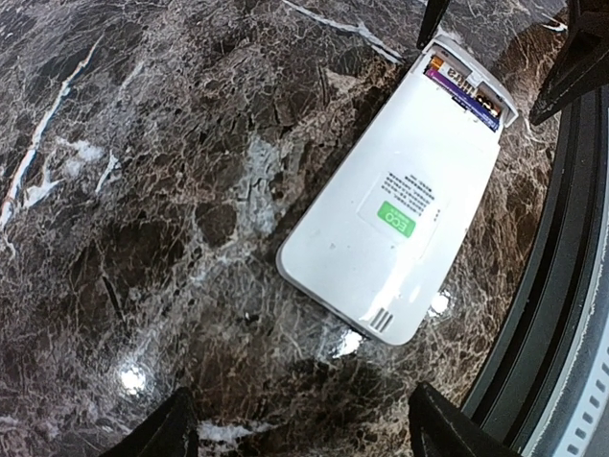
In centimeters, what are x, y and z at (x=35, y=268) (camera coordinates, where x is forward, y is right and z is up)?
(10.2, -10.9, -1.6)

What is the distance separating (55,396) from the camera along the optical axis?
0.305 feet

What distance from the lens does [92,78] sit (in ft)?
0.399

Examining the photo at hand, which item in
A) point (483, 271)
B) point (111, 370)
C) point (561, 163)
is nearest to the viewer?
point (111, 370)

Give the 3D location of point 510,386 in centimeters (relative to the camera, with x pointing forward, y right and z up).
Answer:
(12.4, 9.9, -7.5)

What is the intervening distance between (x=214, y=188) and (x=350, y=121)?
0.211 ft

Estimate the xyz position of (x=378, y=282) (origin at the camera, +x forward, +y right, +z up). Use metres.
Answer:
(0.105, 0.024, -0.018)

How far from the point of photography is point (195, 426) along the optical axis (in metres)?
0.098

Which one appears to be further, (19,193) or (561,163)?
(561,163)

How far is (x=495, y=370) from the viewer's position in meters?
0.125

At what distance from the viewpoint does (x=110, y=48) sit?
126 mm

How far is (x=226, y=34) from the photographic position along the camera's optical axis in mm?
137

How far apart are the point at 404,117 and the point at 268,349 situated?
0.102 m

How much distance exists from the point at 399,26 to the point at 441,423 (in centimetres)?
18.6

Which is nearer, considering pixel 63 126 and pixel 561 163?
pixel 63 126

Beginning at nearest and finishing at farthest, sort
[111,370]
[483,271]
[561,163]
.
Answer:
[111,370] < [483,271] < [561,163]

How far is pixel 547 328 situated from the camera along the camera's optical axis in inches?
5.25

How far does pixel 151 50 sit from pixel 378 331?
0.155 m

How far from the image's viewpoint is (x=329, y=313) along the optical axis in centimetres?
11.8

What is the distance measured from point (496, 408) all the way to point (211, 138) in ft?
0.573

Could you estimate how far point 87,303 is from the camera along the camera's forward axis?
10.4 centimetres

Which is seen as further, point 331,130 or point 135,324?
point 331,130

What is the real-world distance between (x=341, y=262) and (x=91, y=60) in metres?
0.150
